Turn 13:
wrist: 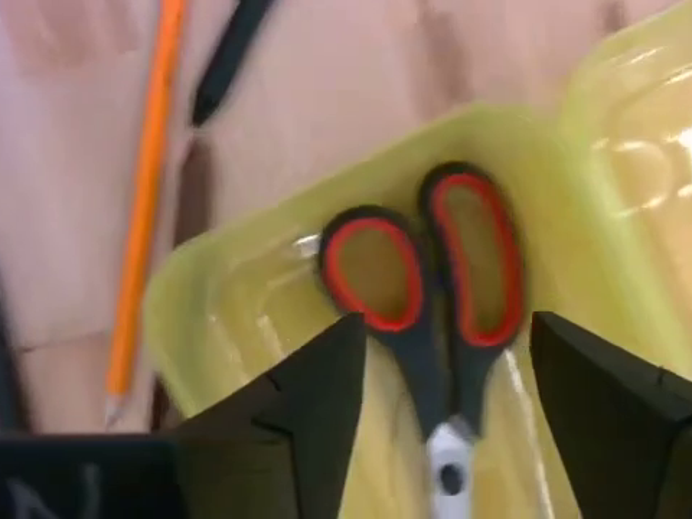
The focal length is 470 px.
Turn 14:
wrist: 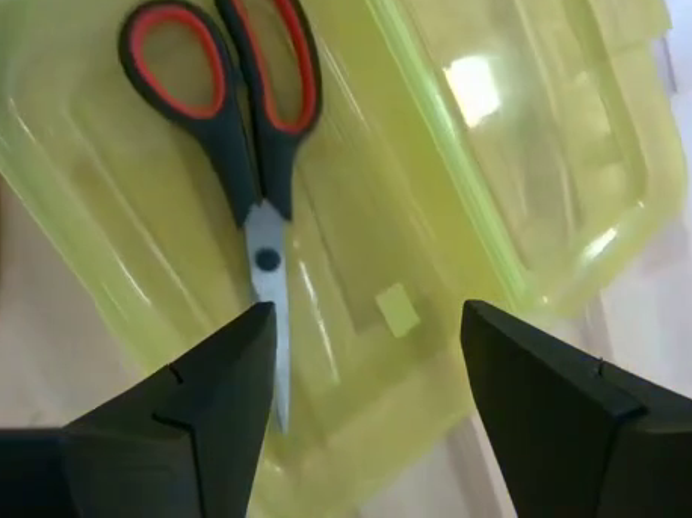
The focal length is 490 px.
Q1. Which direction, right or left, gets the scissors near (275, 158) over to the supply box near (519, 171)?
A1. right

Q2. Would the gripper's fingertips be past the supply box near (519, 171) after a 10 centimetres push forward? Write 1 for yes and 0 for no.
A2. 0

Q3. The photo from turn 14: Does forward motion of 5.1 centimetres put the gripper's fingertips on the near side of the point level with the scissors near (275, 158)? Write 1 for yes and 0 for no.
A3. 1

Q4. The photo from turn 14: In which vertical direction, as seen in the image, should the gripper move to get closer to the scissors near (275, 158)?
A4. up

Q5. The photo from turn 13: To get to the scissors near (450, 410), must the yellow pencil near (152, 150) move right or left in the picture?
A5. right

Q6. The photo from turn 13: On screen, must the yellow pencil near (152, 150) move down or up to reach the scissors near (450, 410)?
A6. down

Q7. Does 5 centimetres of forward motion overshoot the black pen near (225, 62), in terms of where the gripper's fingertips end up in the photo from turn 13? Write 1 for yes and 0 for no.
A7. 0

